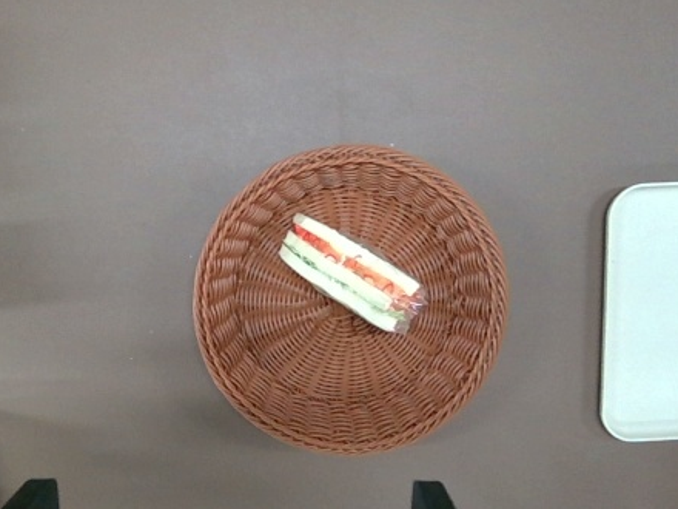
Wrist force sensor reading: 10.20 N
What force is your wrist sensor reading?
10.20 N

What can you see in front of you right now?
I can see a wrapped sandwich in a brown woven basket, part of a white tray, and the dark tips of the gripper over a grey surface.

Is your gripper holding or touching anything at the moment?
No, it looks empty.

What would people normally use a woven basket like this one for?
It is normally used for holding or serving things such as bread, fruit or snacks.

I want to know how far the basket at 296,383 is from the camera. A rough figure will do.
604 mm

